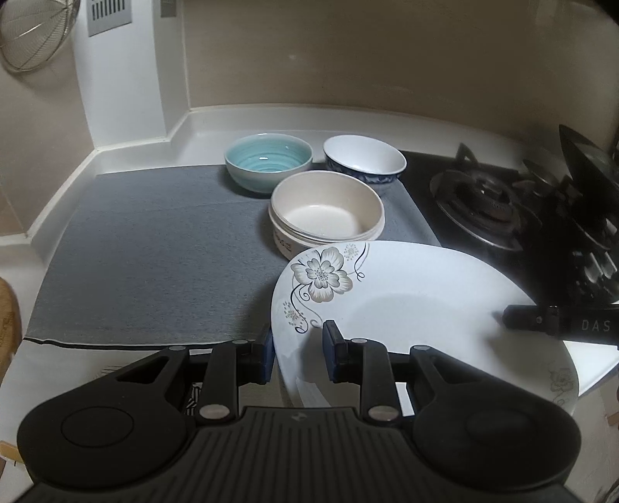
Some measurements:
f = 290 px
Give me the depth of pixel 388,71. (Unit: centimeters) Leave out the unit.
48.6
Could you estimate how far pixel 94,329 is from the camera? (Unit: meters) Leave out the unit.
0.226
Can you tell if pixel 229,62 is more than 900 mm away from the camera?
No
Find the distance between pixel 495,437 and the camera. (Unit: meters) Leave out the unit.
0.042
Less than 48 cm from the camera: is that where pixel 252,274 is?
Yes
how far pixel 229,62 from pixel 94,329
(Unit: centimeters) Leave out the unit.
50.4
